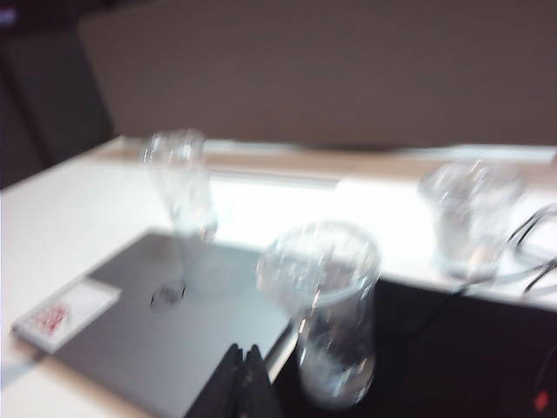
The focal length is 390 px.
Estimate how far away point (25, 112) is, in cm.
304.0
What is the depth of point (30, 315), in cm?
48.9
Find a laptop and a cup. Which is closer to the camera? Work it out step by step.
Laptop: at (190, 302), depth ≈ 45.0 cm
Cup: at (318, 270), depth ≈ 28.3 cm
Depths: 28.3 < 45.0
Closer to the camera: cup
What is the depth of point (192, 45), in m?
0.856
